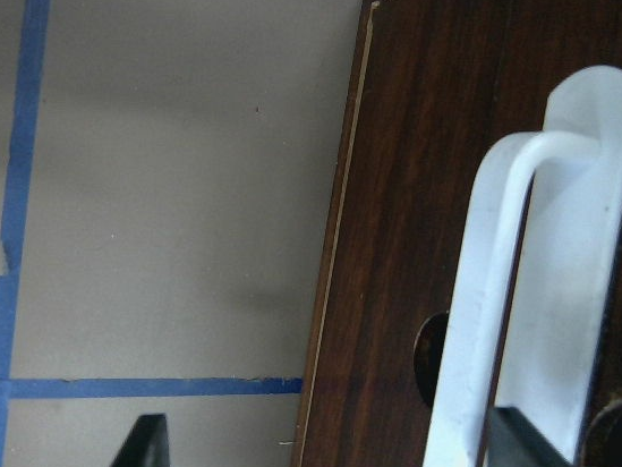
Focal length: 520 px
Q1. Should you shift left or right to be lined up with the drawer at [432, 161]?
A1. Hmm, right.

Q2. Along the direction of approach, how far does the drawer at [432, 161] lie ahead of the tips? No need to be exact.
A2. It's 3 inches.

